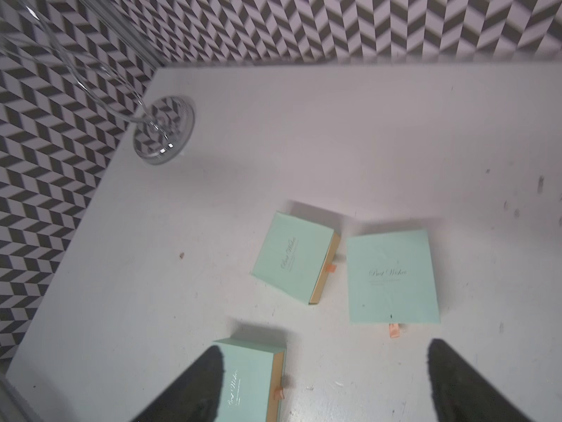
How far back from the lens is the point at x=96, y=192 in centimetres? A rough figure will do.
56 cm
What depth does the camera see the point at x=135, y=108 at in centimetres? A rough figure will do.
68 cm
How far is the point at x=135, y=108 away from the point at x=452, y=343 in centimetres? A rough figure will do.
83 cm
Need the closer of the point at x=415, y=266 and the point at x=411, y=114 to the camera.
the point at x=415, y=266
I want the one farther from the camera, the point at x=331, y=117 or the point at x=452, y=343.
the point at x=331, y=117
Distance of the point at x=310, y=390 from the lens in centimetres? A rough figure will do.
27 cm
